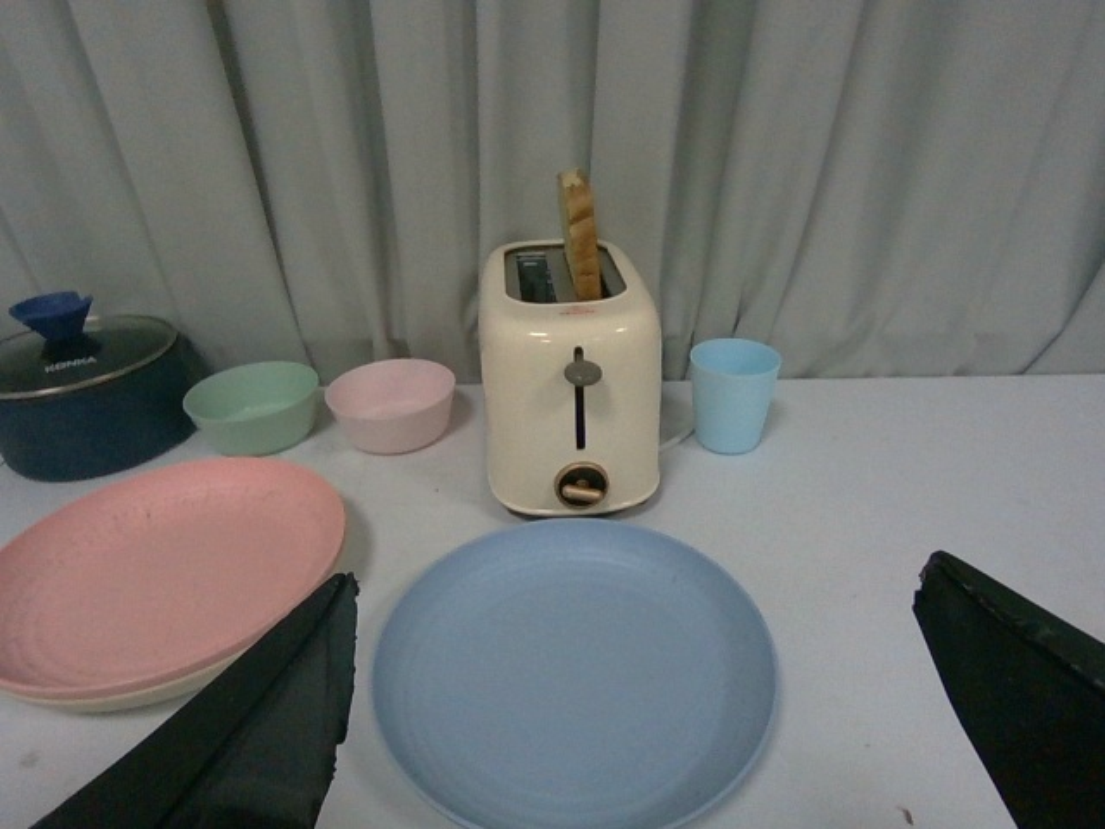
- relative to the blue plate near x=574, y=672, is the pink plate near x=151, y=579 left or right in the picture?
- left
- Is the cream toaster narrow enough to fit in the gripper, which opens to 0.3m? True or false?
- true
- To end up at the cream toaster, should the pink plate near x=151, y=579 be nudged left or right?
- right
